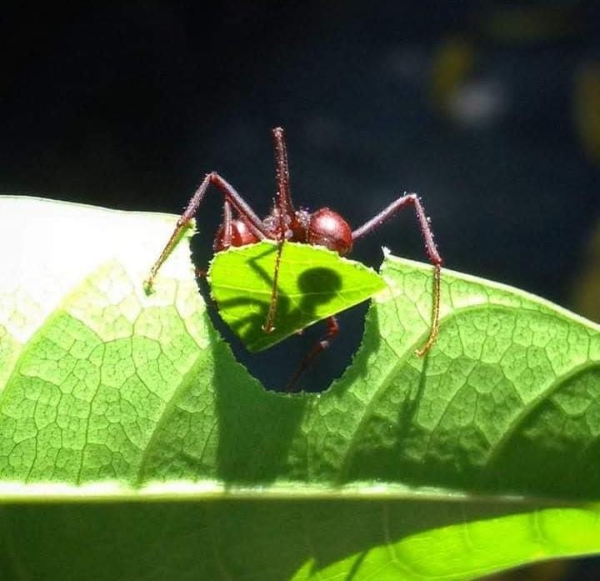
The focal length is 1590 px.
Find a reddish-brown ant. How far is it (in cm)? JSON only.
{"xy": [301, 232], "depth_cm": 7.6}
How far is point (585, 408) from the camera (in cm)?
5.6
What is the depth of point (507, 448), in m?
0.056
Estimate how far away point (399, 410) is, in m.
0.056
